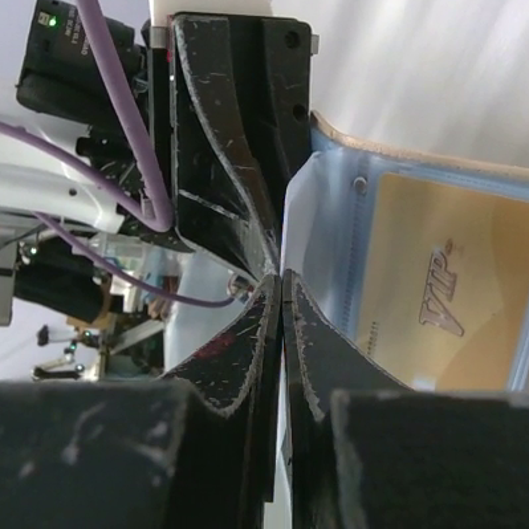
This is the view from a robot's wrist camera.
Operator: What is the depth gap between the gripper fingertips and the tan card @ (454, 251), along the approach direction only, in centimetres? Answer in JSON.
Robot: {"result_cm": 1.9}
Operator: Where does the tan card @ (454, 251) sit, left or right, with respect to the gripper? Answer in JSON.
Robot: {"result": "right"}
